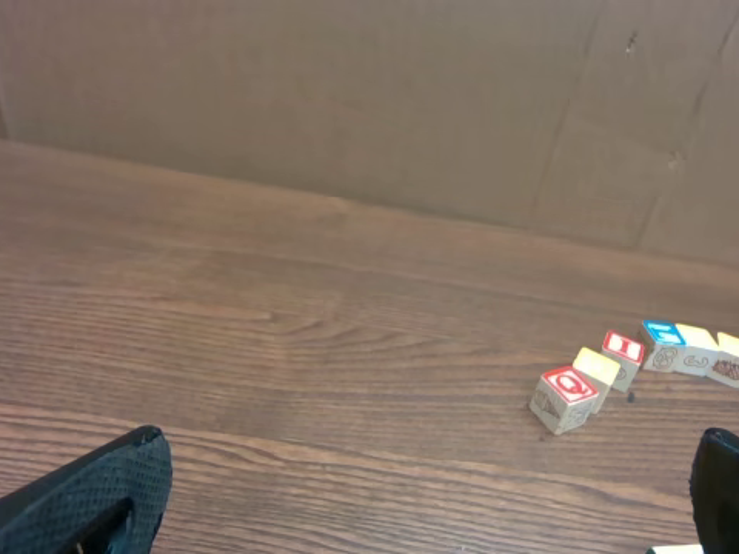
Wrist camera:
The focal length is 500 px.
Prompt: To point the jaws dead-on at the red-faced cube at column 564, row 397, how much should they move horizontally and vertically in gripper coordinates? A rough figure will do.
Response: right by 4 inches, down by 5 inches

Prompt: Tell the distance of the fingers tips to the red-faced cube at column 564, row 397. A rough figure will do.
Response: 10 inches

